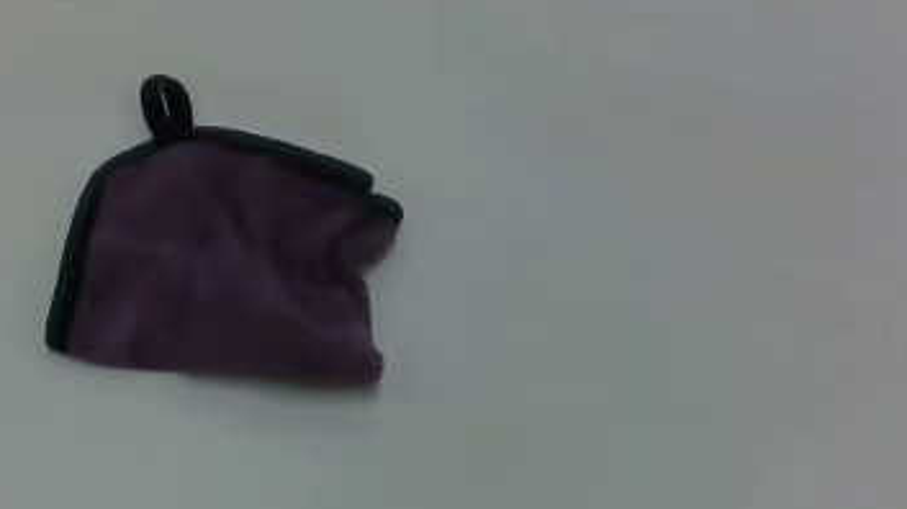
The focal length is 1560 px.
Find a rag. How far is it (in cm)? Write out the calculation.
Position in the image: (224, 281)
Edge pixels: (76, 213), (387, 255)
Size in the image = √((387 - 76)² + (255 - 213)²) = 314 px
Real size ≈ 11.8 cm
Depth = focal length · real size / size in the image = 1560 · 11.8 / 314 = 58.6 cm
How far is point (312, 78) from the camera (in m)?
0.638
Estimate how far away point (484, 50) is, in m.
0.652
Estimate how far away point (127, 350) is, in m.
0.560
